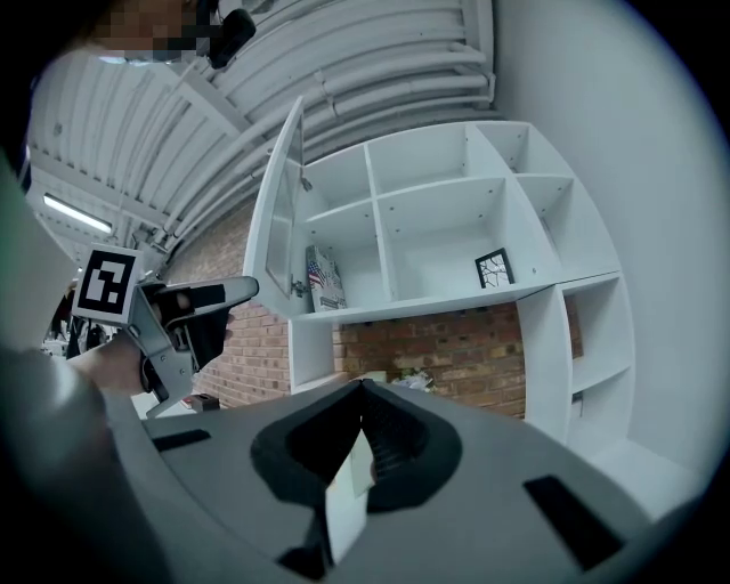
Is the separation between pixel (487,324) and the camera under 100 cm? (yes/no) yes
What's the distance from my viewpoint to pixel (368,368)? [centimeters] Digits only. 65.4
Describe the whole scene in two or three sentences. A white shelving unit with several compartments and one open door stands in a room with exposed pipes and a light-colored ceiling. A few items sit in the compartments, which are otherwise mostly empty. A gripper holds something pale at the bottom of the view, and a person's hand works another gripper device on the left.
Find the distance between pixel (249,217) and the camera. [centimeters] Digits only. 120.5
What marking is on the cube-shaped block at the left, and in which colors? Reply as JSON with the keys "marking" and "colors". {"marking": "square blocky code pattern", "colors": ["black", "white"]}
Work out how far the book at (324,278) is from the camera's viewpoint. [centimeters] Digits only. 56.3
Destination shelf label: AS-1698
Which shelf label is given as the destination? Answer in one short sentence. The destination shelf label is AS-1698.
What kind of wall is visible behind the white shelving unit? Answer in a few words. A brick wall.
